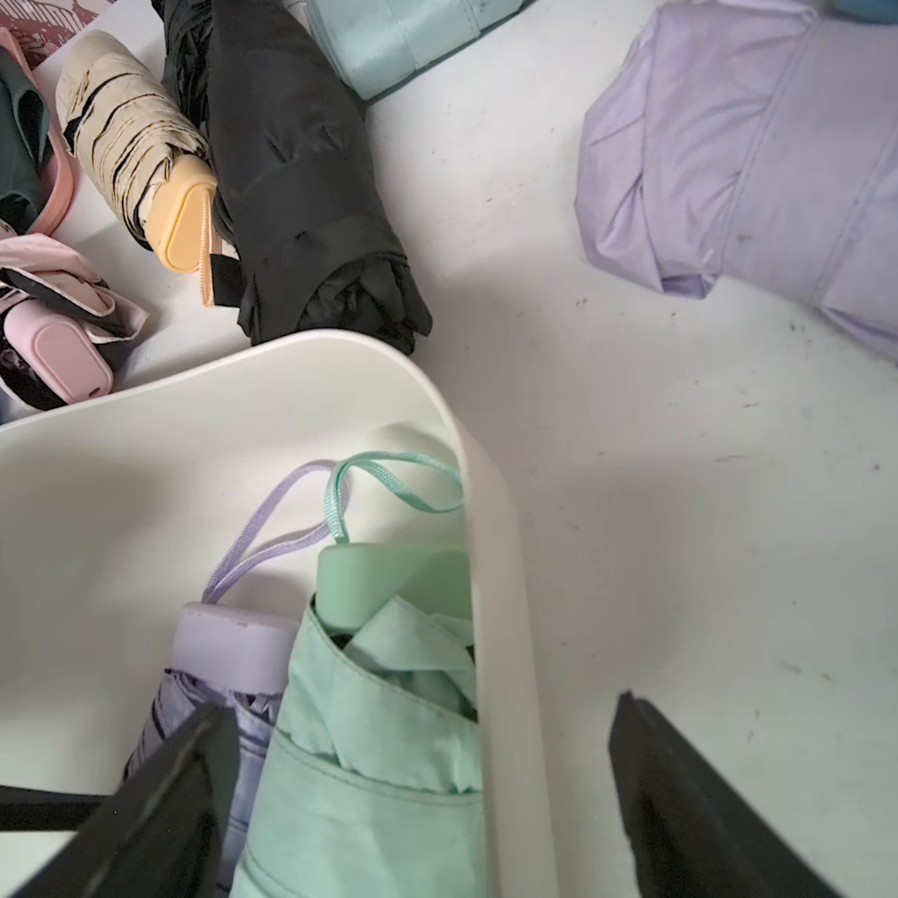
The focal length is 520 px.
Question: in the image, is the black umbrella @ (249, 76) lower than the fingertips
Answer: No.

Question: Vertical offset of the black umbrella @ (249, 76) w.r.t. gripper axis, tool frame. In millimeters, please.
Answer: 114 mm up in the wrist view.

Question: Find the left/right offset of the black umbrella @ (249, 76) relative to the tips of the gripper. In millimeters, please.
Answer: My estimate is 72 mm left.

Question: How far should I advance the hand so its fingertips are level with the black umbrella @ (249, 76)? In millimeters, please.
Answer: Roughly 190 mm.

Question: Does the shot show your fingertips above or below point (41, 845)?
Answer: In the shot, the fingertips are above point (41, 845).

